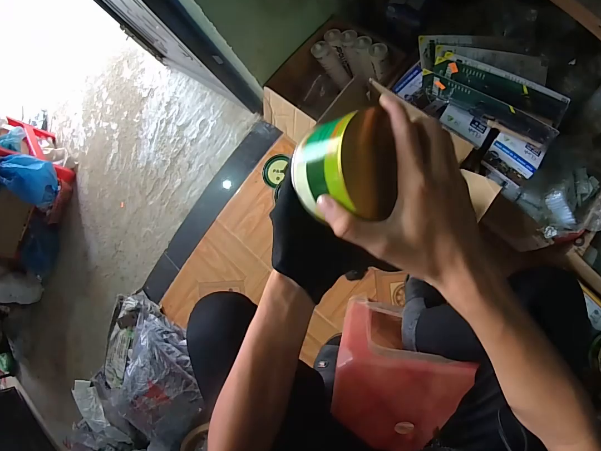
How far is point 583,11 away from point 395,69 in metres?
0.494

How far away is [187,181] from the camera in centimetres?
117.1

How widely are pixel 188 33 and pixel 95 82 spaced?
1.153m

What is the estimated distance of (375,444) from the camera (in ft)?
1.598

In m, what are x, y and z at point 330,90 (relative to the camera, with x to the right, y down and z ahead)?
(0.077, -0.397, 0.955)

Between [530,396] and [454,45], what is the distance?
2.089ft

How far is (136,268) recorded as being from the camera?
118.7 cm

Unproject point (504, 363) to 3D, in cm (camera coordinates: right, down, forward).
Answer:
(17.8, 12.9, 25.3)

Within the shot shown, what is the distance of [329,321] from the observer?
3.153ft

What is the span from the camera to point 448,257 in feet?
0.838

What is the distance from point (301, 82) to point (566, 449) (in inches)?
37.75

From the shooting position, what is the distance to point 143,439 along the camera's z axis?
951 millimetres

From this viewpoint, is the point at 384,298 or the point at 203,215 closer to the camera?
the point at 384,298

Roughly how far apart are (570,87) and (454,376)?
2.314 ft

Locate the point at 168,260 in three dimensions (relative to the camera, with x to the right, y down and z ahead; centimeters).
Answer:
(-45.4, 11.6, 110.4)

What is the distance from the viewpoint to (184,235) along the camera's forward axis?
110.9 cm

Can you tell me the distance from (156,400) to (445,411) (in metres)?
0.743

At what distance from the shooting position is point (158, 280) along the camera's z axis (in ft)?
3.672

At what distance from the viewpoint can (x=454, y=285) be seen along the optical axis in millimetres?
259
